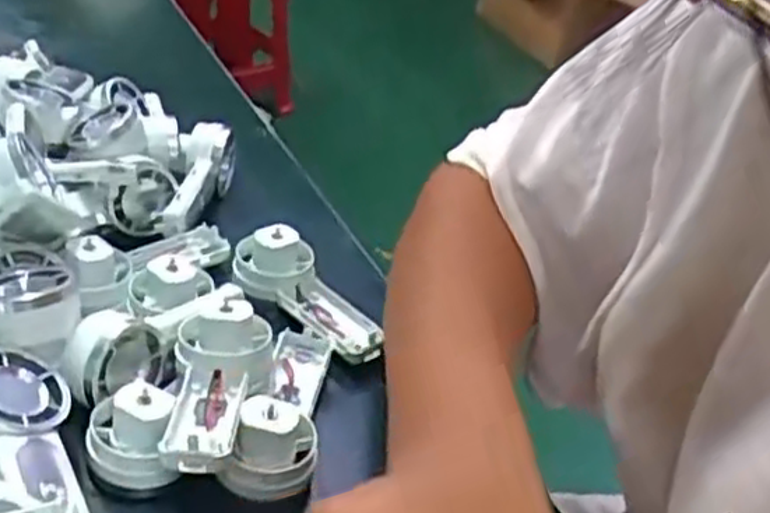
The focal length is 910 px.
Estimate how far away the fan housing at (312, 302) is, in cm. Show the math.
Opposite edges: (248, 235), (366, 363)
Actual size ≈ 8.2 cm
Size in pixels = √((366 - 248)² + (363 - 235)²) = 174 px
Distance from the camera = focal length × actual size / size in pixels = 910 × 8.2 / 174 = 42.9 cm
